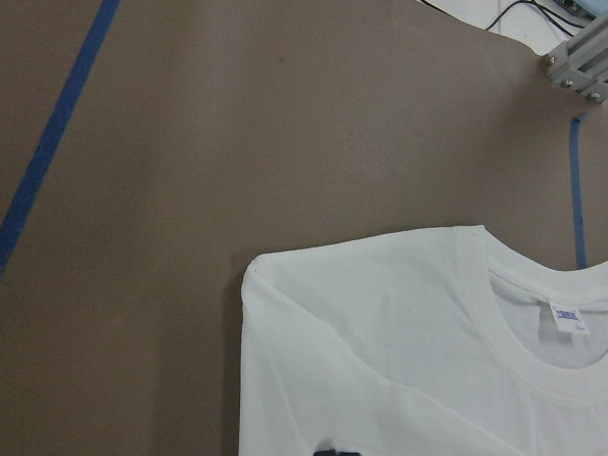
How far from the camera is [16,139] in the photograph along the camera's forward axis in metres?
0.264

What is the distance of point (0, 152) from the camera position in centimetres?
25.9

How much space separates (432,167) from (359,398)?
7.10 inches

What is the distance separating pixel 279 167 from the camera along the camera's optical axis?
1.040 feet

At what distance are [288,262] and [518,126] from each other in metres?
0.254

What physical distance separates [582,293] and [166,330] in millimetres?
319

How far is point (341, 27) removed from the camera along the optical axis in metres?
0.377

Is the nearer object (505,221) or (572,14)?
(505,221)

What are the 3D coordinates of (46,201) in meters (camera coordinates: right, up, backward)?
(-0.141, 0.014, -0.259)

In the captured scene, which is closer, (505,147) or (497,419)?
(497,419)

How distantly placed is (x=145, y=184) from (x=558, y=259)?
1.039ft

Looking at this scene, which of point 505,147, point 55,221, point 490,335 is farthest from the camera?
point 505,147

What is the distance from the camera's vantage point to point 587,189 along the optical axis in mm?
418

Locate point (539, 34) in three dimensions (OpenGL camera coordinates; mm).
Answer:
(317, 262, -638)

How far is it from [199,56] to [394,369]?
0.243 metres

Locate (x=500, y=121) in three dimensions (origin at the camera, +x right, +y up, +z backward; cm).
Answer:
(16.8, 9.2, -40.7)

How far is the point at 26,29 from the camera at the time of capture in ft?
0.938

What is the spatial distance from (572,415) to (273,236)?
24.7 cm

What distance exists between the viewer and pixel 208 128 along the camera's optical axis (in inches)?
12.12

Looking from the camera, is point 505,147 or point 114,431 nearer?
point 114,431

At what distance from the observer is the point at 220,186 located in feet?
0.976

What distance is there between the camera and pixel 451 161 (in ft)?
1.222

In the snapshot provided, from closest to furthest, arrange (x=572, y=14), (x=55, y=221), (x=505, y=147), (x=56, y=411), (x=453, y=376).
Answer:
(x=56, y=411)
(x=55, y=221)
(x=453, y=376)
(x=505, y=147)
(x=572, y=14)
